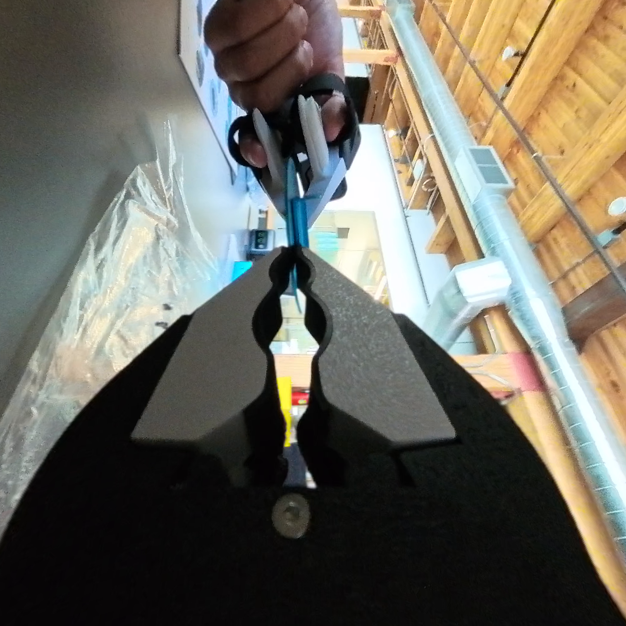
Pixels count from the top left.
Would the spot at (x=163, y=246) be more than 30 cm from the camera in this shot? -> No
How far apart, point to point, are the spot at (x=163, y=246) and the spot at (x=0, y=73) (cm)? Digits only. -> 14.3
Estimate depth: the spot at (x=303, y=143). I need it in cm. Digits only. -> 22.3
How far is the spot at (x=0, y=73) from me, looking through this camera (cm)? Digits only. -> 9.2
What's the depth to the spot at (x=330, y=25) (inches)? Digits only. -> 8.6
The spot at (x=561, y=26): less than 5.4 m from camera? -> Yes
